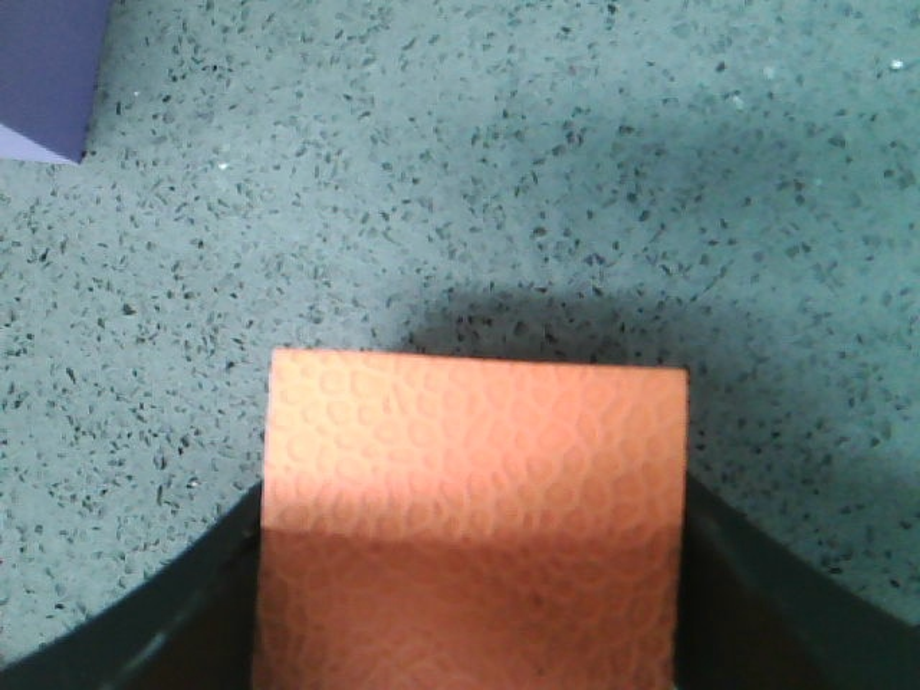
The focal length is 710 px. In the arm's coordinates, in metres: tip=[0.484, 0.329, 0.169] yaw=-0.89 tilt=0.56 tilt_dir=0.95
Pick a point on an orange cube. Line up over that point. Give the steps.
Orange cube: pixel (473, 525)
Going straight down, the gripper lands at: (473, 522)
Gap right in the image: about 0.005 m
Gap up in the image: about 0.003 m
Image right, in the arm's axes = (cos(yaw), sin(yaw)) = (cos(-0.89), sin(-0.89)) = (0.629, -0.777)
Image up, in the arm's axes = (-sin(yaw), cos(yaw)) = (0.777, 0.629)
Move = gap right * image right + gap up * image up = 0.005 * (0.629, -0.777) + 0.003 * (0.777, 0.629) = (0.005, -0.002) m
Target = tip + move = (0.484, 0.329) + (0.005, -0.002) = (0.489, 0.327) m
Distance to move = sqrt(0.005^2 + (-0.002)^2) = 0.005 m
Lined up before moving (within 0.02 m)? 0.005 < 0.02, so yes
